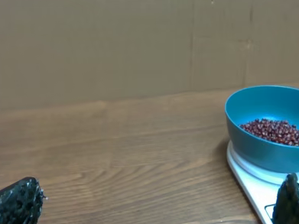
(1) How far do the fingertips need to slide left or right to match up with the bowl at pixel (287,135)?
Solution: right: 19.4 centimetres
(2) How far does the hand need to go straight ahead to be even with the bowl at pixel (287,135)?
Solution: 25.6 centimetres
